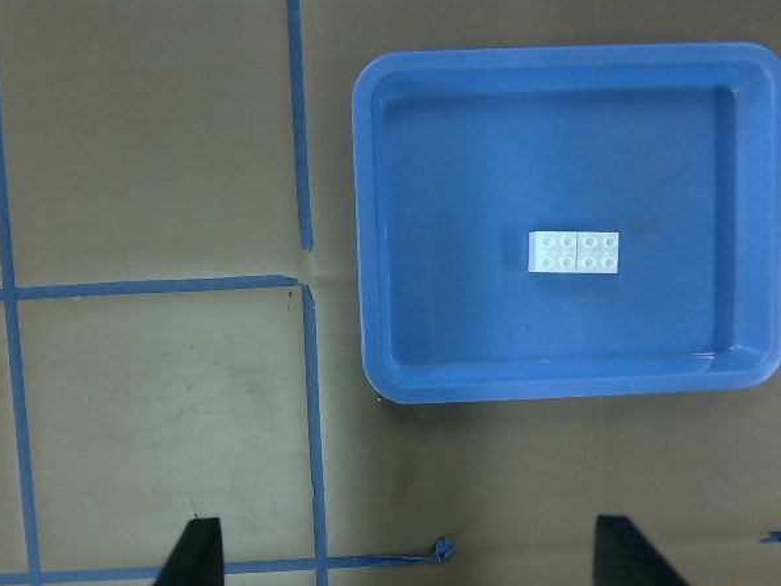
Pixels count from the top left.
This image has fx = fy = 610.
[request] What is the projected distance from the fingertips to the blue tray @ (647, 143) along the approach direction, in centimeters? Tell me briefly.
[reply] 35 centimeters more.
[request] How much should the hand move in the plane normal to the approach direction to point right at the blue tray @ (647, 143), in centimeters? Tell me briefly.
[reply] It's 21 centimeters right and 15 centimeters up.
